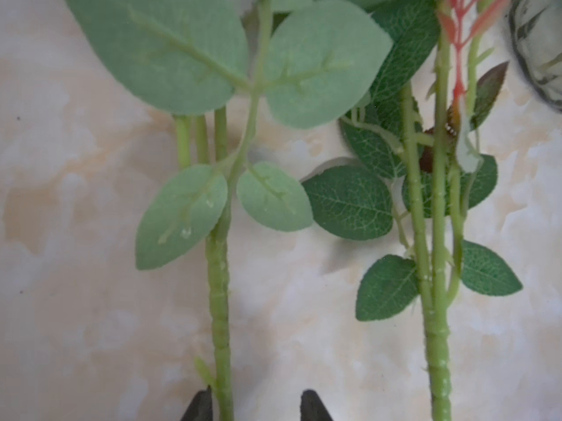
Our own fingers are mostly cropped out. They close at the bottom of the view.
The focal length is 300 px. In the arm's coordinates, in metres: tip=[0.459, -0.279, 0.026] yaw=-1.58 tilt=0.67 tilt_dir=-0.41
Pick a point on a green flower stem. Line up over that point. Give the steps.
Green flower stem: at (222, 302)
Where the gripper would land: (248, 396)
Offset right in the picture ≈ -0.010 m
Offset up in the picture ≈ 0.031 m
Picture right, in the arm's axes = (cos(yaw), sin(yaw)) = (cos(-1.58), sin(-1.58)) = (-0.009, -1.000)
Picture up, in the arm's axes = (-sin(yaw), cos(yaw)) = (1.000, -0.009)
Move = offset right * picture right + offset up * picture up = -0.010 * (-0.009, -1.000) + 0.031 * (1.000, -0.009) = (0.031, 0.010) m
Goal = tip + move = (0.459, -0.279) + (0.031, 0.010) = (0.490, -0.269) m
Distance to move = sqrt(0.031^2 + 0.010^2) = 0.033 m
Already lined up (within 0.02 m)? 0.033 >= 0.02, so no
